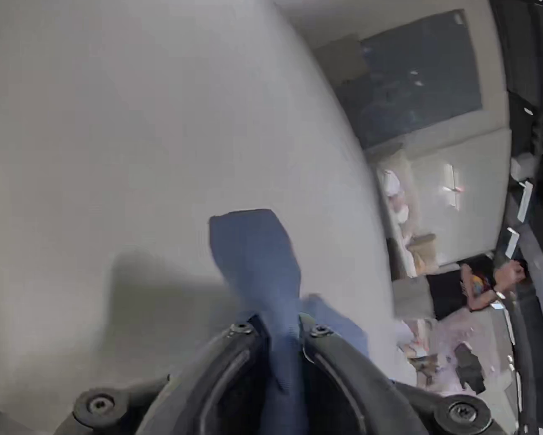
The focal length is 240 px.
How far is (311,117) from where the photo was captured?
2.156 ft

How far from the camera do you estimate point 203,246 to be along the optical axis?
214 millimetres

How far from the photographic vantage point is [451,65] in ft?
6.246

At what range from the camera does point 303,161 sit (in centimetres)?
48.5

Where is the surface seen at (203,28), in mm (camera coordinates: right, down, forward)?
(-117, -304, 296)

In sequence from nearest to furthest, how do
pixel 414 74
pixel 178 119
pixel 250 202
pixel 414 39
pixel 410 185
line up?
pixel 178 119 → pixel 250 202 → pixel 414 39 → pixel 414 74 → pixel 410 185

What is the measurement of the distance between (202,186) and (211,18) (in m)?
0.344

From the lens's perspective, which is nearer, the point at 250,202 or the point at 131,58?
the point at 131,58

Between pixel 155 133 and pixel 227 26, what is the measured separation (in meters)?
0.347

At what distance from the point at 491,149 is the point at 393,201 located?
198.5cm

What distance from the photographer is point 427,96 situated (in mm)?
2311

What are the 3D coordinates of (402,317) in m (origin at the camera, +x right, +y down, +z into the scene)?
(0.982, 0.765, 1.507)

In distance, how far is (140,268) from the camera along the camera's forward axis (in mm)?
156

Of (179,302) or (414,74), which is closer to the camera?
(179,302)

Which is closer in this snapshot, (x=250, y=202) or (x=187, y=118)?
(x=187, y=118)

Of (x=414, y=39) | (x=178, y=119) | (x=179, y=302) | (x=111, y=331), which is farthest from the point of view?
(x=414, y=39)

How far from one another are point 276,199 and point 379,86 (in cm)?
289.8

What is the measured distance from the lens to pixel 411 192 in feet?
10.603

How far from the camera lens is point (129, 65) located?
175 mm

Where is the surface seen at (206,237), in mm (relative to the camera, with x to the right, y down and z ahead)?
(-62, 19, 219)

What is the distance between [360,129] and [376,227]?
7.365 ft

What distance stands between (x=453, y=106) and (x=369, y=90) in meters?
1.212

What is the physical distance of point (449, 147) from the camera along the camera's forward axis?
2.712 m
